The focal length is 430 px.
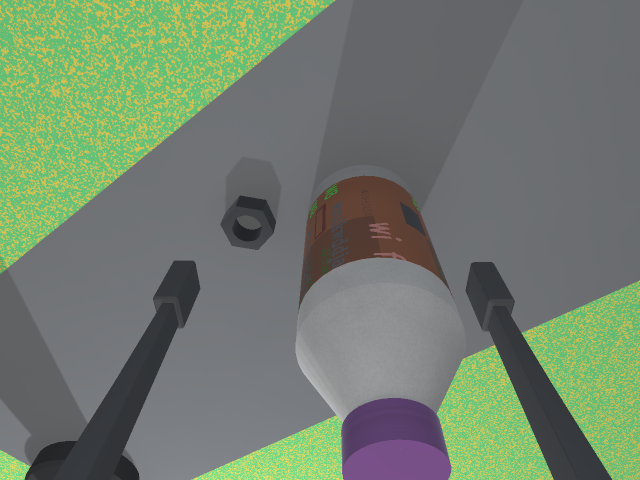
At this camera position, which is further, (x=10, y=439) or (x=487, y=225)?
(x=10, y=439)

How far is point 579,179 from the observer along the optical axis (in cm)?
23.4

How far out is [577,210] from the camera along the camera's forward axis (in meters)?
0.244

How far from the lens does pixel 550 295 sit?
276mm

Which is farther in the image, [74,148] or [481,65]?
[74,148]

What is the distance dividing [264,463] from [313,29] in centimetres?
34.5

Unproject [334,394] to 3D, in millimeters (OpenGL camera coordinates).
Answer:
(5, -49, -138)

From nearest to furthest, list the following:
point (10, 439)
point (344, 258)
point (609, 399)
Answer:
point (344, 258) < point (609, 399) < point (10, 439)

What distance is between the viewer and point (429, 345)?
0.137 metres

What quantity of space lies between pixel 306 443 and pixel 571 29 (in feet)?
1.104

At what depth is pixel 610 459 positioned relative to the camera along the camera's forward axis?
1.197ft

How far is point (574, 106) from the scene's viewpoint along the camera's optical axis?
21.4cm

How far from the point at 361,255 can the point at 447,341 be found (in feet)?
0.137

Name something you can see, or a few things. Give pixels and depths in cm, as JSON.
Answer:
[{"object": "nut", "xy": [246, 234], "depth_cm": 24.9}, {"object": "bottle", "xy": [378, 325], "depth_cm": 13.7}]

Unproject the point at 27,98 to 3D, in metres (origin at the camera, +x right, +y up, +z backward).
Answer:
(-0.147, 0.071, -0.218)

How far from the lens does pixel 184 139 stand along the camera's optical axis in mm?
227

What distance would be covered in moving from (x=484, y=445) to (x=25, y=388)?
36.7 centimetres

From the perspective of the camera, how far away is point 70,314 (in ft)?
0.957
